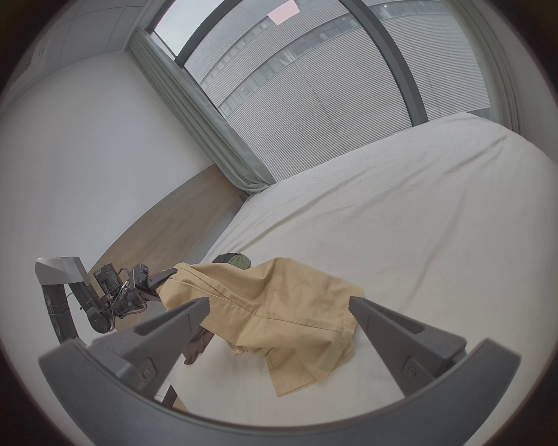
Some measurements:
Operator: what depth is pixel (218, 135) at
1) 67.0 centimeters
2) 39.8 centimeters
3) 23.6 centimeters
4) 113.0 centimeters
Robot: 4
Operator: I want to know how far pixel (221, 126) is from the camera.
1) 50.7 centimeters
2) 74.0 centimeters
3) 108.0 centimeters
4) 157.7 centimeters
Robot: 3
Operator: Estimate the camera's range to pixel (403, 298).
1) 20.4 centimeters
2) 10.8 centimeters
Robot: 1
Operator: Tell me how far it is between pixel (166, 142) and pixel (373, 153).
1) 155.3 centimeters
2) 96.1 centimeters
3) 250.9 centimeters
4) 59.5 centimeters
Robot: 1
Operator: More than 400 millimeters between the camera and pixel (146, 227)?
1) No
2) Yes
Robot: 2
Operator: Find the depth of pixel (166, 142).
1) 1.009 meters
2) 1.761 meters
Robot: 1
